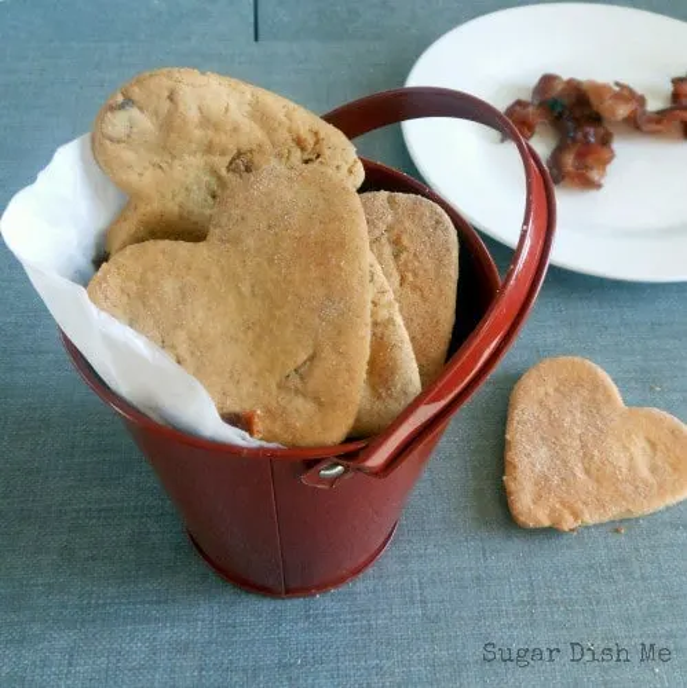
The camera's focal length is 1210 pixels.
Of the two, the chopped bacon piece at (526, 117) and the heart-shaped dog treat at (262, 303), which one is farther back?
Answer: the chopped bacon piece
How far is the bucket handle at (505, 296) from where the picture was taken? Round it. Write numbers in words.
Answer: thirty-two centimetres
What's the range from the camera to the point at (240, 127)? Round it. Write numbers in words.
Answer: thirty-six centimetres
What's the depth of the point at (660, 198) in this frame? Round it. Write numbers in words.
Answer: fifty-four centimetres
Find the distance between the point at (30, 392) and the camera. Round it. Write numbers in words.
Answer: forty-six centimetres
